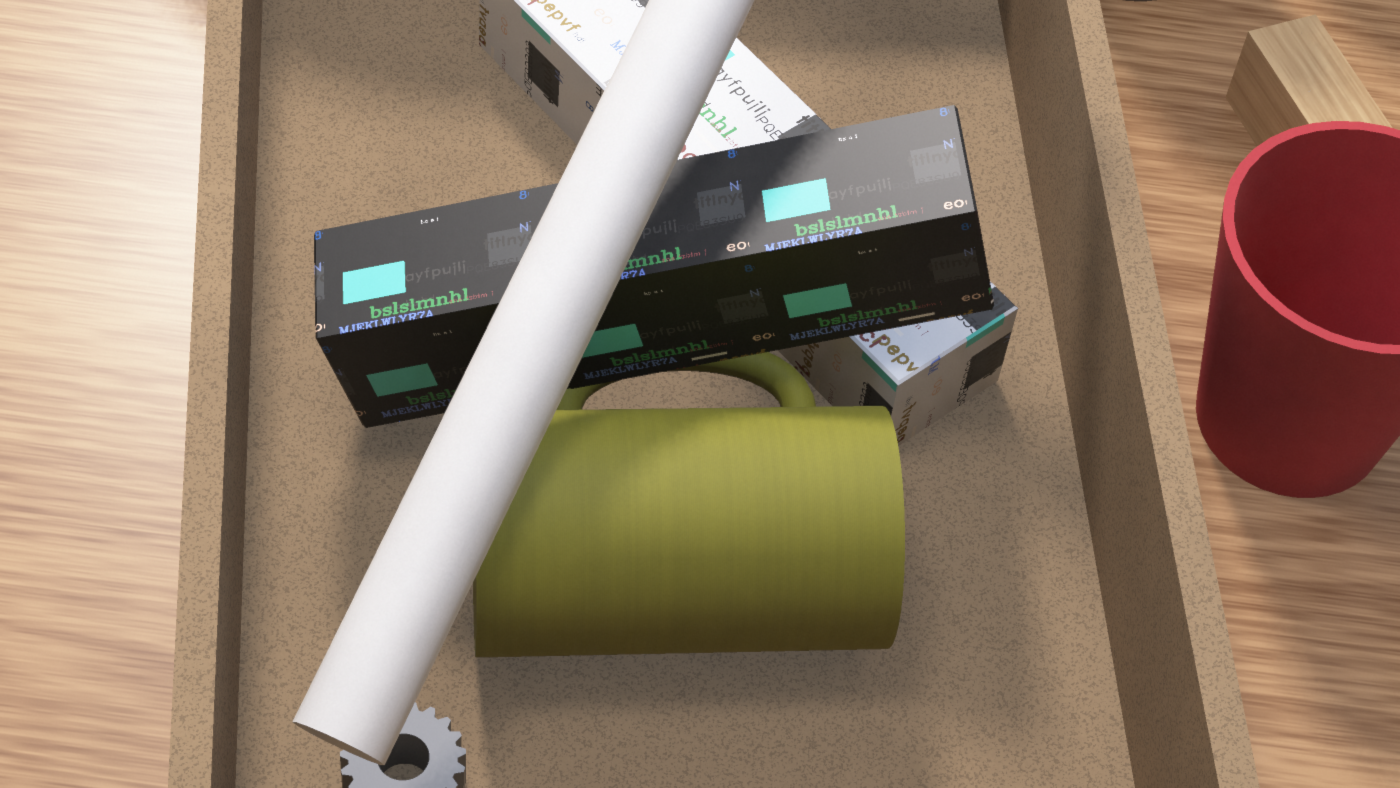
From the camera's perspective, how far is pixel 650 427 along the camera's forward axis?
72.0 cm

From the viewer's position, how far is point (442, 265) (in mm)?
738

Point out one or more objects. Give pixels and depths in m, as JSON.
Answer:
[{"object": "box", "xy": [688, 272], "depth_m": 0.724}, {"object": "mug", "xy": [701, 529], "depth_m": 0.705}]

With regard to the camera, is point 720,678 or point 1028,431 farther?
point 1028,431

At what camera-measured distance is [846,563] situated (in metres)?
0.710

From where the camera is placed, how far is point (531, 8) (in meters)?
0.837

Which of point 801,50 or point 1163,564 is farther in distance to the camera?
point 801,50

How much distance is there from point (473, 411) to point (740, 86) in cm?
18.6

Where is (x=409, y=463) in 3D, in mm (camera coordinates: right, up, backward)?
(-83, -20, -783)

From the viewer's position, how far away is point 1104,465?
2.524 feet

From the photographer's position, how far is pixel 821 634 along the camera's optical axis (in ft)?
2.371

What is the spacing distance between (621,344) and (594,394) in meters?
0.056

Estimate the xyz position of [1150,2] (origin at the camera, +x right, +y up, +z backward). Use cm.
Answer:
(15.0, 13.1, -91.4)

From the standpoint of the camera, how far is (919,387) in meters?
0.778

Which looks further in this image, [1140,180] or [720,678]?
[1140,180]

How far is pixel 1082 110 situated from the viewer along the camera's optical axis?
790mm

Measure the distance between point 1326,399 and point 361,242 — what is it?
267mm

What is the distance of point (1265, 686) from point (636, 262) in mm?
213
